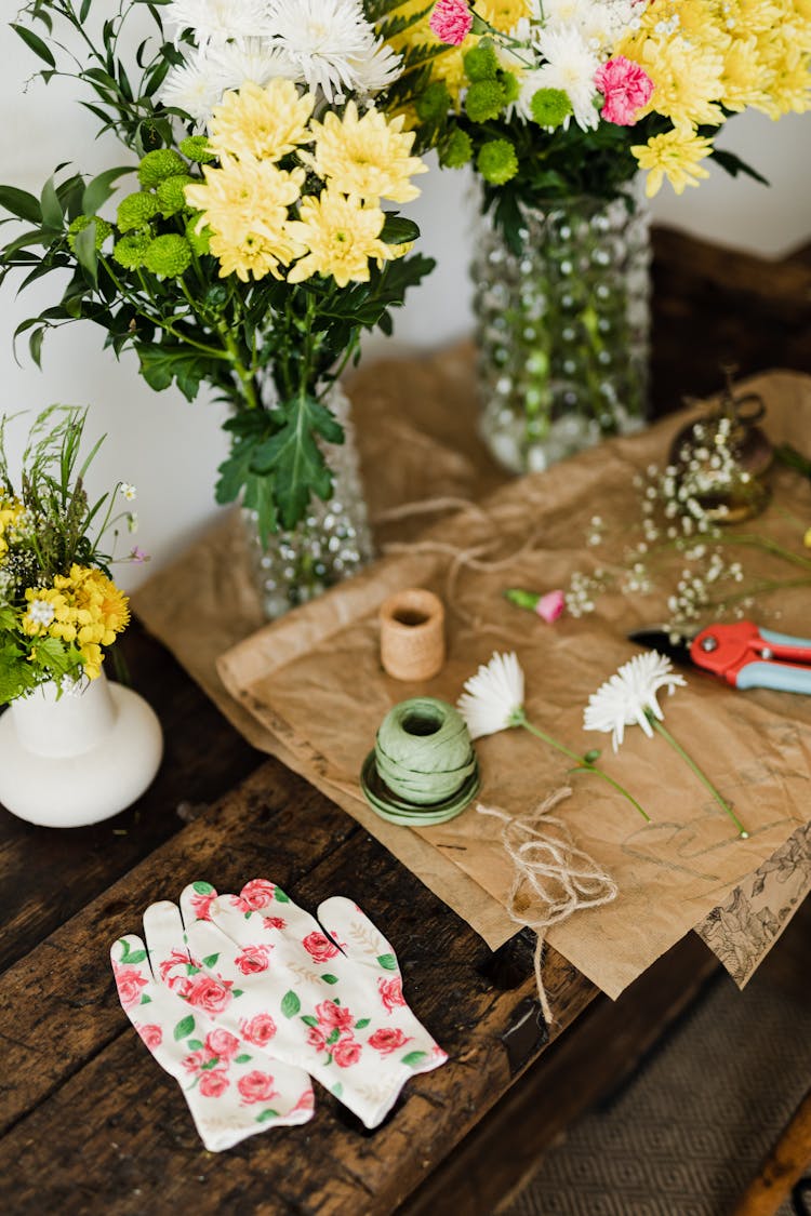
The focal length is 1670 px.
the green raffia ribbon roll span across: 7.3cm
length estimate for the textured glass vase @ (562, 331): 23.3cm
the textured glass vase @ (562, 331) physical width: 14.5cm
width of the floral print glove @ (311, 990) in scene: 10.4cm
camera range to the textured glass vase @ (562, 331): 139.4cm
